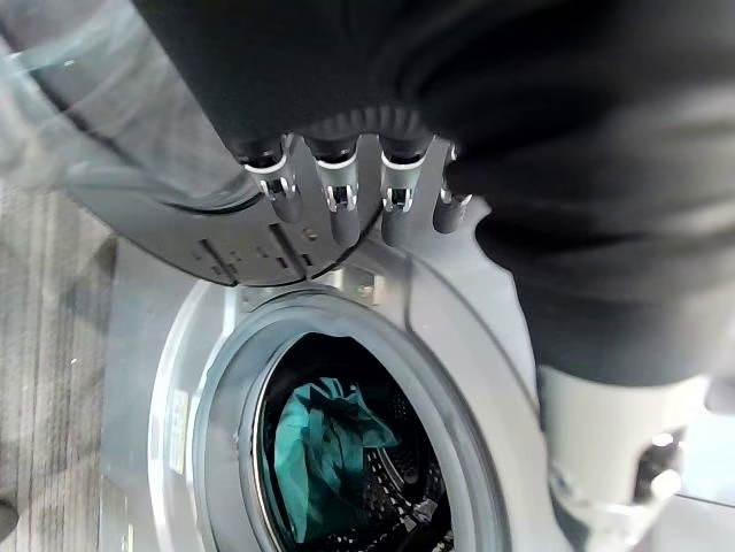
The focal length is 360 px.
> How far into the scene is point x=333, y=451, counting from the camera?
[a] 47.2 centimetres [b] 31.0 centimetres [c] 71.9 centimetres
a
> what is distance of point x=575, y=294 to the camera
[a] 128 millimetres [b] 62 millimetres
b
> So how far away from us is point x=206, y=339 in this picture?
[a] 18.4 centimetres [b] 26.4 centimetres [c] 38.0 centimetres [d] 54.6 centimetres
c
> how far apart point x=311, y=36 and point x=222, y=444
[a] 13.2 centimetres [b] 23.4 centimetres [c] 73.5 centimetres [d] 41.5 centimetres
d
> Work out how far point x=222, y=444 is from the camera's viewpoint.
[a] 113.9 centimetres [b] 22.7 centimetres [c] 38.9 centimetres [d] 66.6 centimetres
c
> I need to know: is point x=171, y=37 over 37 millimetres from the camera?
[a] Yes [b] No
a
